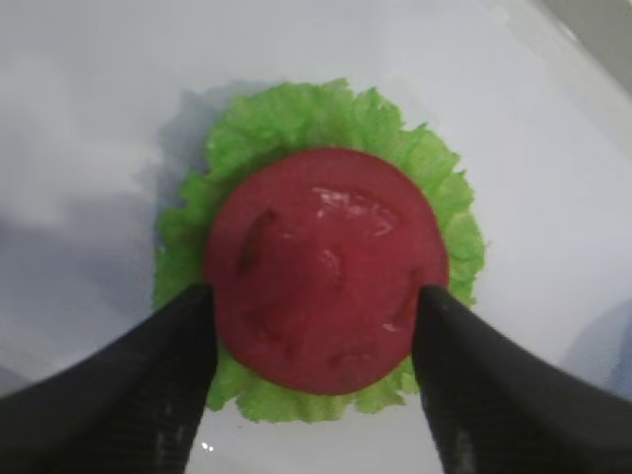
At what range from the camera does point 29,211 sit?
154mm

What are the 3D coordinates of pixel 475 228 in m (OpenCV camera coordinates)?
(0.057, 0.002, 0.177)

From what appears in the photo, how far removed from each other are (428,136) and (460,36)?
4.9 centimetres

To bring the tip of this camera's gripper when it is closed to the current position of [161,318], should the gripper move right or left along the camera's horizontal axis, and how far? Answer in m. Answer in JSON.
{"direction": "left", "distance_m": 0.031}

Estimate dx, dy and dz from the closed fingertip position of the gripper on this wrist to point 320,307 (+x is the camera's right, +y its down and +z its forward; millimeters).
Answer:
(1, 1, 25)

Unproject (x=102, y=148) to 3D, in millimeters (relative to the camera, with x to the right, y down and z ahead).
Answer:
(-70, -24, 157)

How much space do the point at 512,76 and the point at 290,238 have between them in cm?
11.7

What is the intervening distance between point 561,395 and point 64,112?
0.503 feet

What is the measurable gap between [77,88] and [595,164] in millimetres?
204

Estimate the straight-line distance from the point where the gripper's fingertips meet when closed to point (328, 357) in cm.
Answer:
3.4

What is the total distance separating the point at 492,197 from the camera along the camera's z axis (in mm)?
199

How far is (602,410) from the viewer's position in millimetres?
64

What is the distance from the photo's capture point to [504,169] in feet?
0.651

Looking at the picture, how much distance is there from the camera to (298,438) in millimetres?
193

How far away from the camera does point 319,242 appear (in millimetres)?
143

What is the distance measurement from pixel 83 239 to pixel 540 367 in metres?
0.140

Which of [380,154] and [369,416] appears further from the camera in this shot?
[369,416]

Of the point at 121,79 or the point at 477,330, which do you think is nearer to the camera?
the point at 477,330

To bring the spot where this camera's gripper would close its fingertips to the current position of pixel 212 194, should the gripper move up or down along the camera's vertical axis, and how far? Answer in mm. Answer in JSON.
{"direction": "up", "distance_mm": 34}

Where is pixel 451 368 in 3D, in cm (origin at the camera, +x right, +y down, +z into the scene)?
(2.6, 2.9, 9.5)

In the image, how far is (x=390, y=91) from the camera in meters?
0.181

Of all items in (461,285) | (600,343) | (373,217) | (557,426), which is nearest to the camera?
(557,426)

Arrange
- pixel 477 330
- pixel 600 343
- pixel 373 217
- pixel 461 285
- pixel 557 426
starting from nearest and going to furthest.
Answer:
pixel 557 426 → pixel 477 330 → pixel 373 217 → pixel 461 285 → pixel 600 343

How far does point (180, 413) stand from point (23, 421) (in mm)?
40

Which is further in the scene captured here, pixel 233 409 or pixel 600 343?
pixel 600 343

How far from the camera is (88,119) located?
0.508 feet

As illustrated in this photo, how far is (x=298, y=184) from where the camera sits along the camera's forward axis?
5.58 inches
